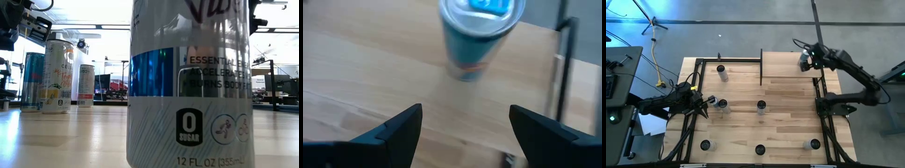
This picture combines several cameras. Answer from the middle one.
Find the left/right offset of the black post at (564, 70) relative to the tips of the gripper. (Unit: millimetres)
131 millimetres right to line up with the black post at (564, 70).
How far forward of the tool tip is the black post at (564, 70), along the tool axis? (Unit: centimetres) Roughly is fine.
Around 9 centimetres to go.
